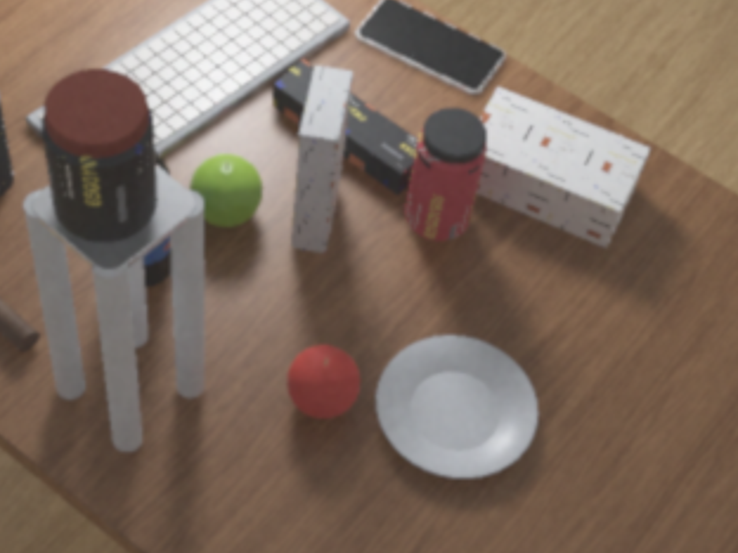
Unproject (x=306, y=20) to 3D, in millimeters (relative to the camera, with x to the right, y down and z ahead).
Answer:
(-71, -287, 1628)

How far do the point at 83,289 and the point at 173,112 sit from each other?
0.232m

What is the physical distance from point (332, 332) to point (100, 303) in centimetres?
34.3

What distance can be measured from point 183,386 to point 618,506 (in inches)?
16.41

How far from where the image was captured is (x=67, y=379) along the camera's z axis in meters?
1.320

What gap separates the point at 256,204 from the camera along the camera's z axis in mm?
1450

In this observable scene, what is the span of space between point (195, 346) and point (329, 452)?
16.6cm

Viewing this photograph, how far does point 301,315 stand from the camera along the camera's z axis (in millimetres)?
1426

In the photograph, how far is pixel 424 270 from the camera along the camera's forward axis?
1470mm

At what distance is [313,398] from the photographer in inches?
51.96

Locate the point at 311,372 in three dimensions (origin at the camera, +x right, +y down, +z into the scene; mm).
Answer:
(-53, 87, 1321)

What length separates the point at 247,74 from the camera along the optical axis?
5.165ft

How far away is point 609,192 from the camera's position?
1.468 m

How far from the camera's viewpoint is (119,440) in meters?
1.309
